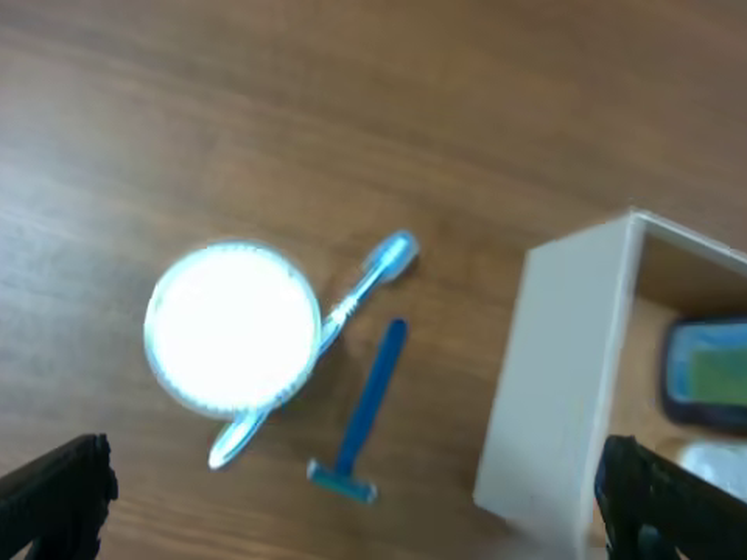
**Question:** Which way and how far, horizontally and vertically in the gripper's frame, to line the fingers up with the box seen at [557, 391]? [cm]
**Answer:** The sideways and vertical offset from the gripper's axis to the box seen at [557, 391] is 11.4 cm to the right and 11.0 cm down.

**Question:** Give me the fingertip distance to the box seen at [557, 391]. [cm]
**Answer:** The fingertips are 22.5 cm from the box seen at [557, 391].

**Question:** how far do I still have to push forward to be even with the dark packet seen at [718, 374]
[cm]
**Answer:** Still 20.1 cm.

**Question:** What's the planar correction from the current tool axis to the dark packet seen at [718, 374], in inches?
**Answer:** In the gripper's own frame, pointing the fingers straight at the dark packet seen at [718, 374] calls for a shift of 9.4 in to the right and 5.1 in down.

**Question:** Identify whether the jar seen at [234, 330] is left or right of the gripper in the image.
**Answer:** Should be left.

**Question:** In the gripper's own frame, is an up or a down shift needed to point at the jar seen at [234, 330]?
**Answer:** In the end effector's frame, the vertical direction toward the jar seen at [234, 330] is down.

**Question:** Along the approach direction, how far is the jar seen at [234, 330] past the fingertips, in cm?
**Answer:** 12.9 cm more.

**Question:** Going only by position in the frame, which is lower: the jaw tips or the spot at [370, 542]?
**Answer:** In the frame, the spot at [370, 542] appears lower than the jaw tips.

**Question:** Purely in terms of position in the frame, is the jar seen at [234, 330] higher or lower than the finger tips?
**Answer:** In the frame, the jar seen at [234, 330] appears higher than the finger tips.

